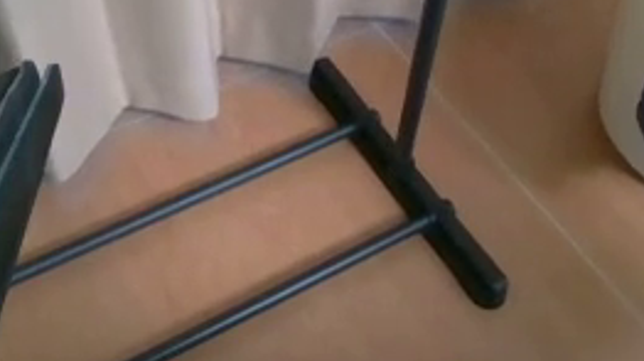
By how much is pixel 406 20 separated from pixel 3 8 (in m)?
0.620

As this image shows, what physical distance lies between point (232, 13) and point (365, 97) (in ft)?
0.733

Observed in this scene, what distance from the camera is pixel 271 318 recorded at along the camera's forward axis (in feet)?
3.051

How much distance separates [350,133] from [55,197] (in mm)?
388

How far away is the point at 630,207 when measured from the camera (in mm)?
1041

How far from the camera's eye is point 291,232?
99.7 centimetres

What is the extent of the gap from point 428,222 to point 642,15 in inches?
13.51

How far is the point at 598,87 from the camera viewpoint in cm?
116.9

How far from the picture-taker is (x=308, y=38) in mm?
1058

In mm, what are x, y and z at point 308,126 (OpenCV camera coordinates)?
(-20, -76, 1099)

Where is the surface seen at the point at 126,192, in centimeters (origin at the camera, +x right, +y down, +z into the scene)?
(-24.9, 1.3, 101.9)

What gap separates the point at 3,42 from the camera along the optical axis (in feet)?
2.550

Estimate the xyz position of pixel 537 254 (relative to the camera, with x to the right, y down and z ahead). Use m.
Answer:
(0.259, 0.087, 0.995)

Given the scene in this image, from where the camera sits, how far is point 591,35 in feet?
4.059

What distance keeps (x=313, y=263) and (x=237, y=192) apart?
0.457 feet

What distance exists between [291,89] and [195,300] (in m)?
0.348

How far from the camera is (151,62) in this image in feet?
3.164

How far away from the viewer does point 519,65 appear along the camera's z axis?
1.188 meters
